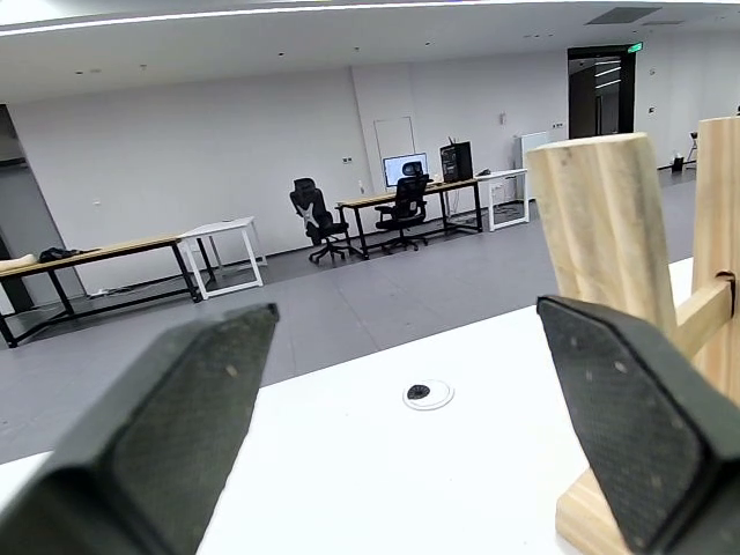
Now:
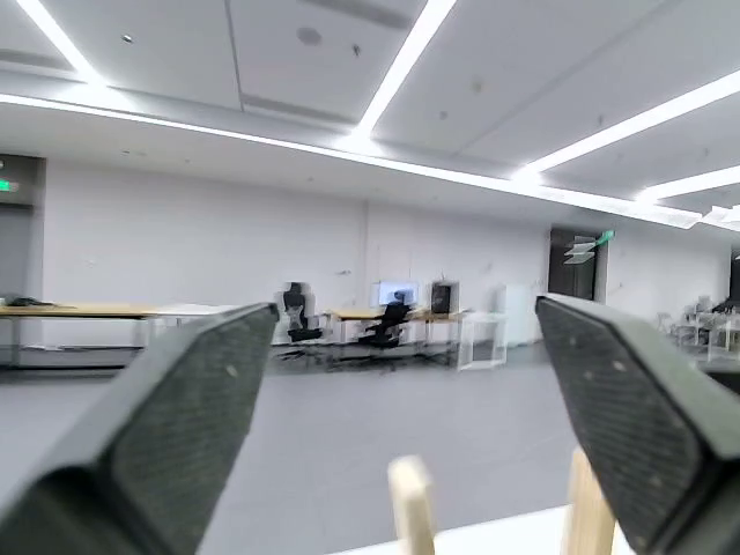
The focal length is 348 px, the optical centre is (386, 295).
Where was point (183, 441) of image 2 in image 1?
on the gripper
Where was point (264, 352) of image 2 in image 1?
on the gripper
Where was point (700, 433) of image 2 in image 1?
on the gripper
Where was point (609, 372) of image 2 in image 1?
on the gripper
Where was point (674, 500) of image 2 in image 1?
on the gripper
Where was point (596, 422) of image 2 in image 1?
on the gripper
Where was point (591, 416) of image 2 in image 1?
on the gripper
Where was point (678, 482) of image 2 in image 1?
on the gripper
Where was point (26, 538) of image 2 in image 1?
on the gripper
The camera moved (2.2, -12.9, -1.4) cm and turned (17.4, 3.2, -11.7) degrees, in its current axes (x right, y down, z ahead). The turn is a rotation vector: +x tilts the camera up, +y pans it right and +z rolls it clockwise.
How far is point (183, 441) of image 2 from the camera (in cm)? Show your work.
In image 1: it moves with the camera, so can't triangulate
Estimated depth ≈ 7.3 cm
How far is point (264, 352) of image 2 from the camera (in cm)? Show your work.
In image 1: it moves with the camera, so can't triangulate
Estimated depth ≈ 10.3 cm
